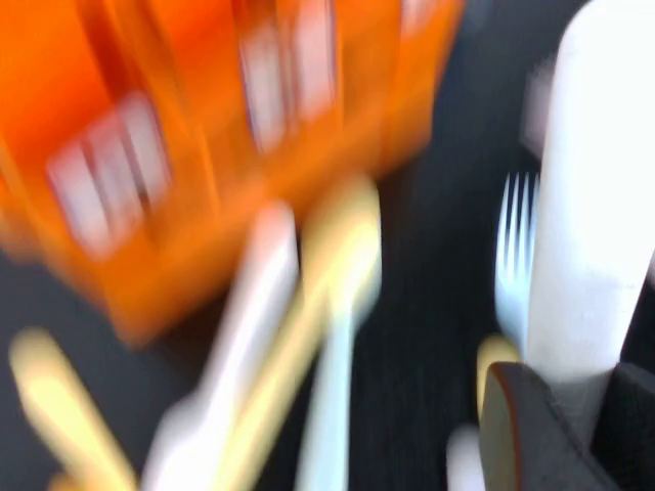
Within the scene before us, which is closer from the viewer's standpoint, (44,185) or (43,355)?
(44,185)

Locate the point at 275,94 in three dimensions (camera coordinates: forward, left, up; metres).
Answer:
(0.260, 0.020, 0.067)

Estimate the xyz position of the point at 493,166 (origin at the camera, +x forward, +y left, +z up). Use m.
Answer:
(0.362, -0.099, 0.051)

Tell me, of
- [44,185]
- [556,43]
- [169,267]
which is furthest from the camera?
[556,43]

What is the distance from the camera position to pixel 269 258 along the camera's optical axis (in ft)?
1.101

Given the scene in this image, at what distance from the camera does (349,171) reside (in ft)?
1.164

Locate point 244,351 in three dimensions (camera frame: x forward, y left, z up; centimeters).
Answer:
(32.2, 4.1, -5.1)

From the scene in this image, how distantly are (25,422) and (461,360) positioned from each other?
22.2 cm

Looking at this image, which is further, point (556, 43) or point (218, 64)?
point (556, 43)

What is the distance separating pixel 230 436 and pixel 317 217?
12.7 centimetres

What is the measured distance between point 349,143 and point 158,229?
115mm

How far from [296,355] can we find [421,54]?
0.539ft

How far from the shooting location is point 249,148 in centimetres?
27.5

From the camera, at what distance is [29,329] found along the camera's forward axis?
32.3 centimetres

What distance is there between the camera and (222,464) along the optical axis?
11.75 inches

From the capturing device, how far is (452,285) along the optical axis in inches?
13.38

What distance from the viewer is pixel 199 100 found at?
0.773 feet

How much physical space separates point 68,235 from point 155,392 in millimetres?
112

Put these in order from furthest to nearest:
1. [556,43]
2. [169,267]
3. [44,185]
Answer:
[556,43]
[169,267]
[44,185]

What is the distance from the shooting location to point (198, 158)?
24.7cm

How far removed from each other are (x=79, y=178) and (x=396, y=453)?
19.8cm

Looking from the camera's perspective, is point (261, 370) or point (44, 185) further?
point (261, 370)

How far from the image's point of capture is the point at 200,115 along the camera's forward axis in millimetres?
235
